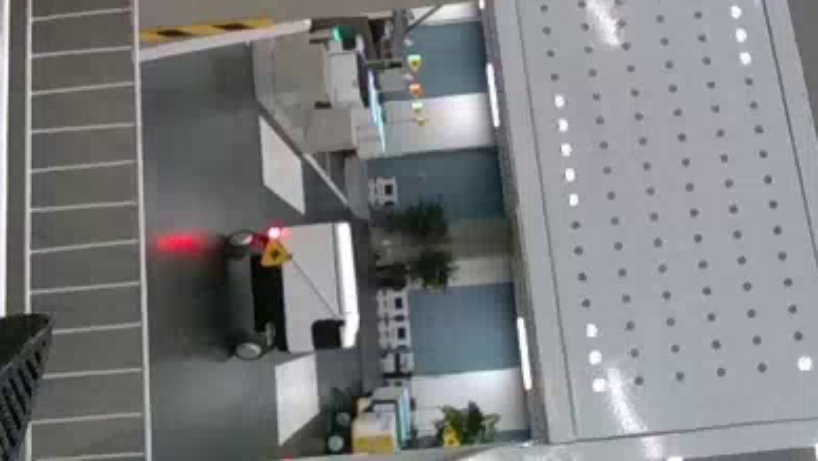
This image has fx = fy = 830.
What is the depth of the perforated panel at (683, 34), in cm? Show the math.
Actual span: about 19.6 cm
Edges: (495, 60), (789, 20)
Span in pixels = sqrt((789 - 495)^2 + (60 - 20)^2) = 297 px
Distance from the camera = focal length * actual span / span in pixels = 830 * 19.6 / 297 = 54.8 cm
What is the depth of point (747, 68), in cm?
53.7
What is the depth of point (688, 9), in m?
0.548
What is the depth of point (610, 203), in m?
0.520
